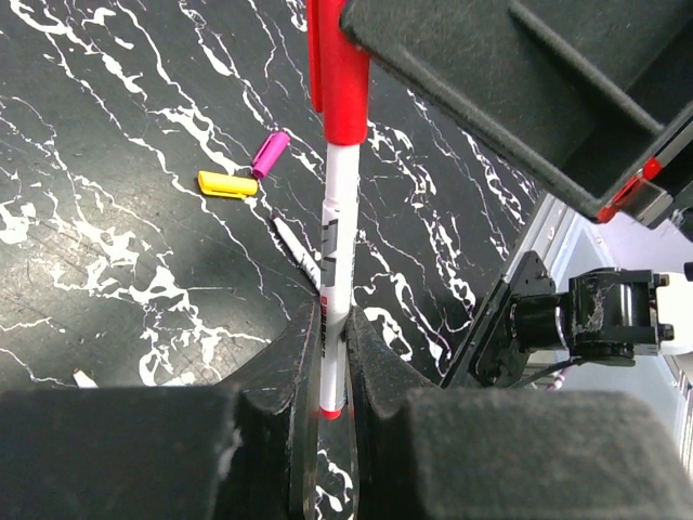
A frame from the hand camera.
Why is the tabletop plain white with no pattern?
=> It isn't; it's black with white veins.
distance pixel <69, 449> and the yellow cap seen at <229, 184>
Give it in inches.
=> 11.0 inches
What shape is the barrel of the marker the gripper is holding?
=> A long, slim cylinder.
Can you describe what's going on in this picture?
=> A dark gripper holds a white marker with a red cap upright above a black surface streaked with white, marble-like veins. A yellow cap, a purple cap and another white pen lie on the surface. On the right there is a dark tray-like object and some black mechanical equipment.
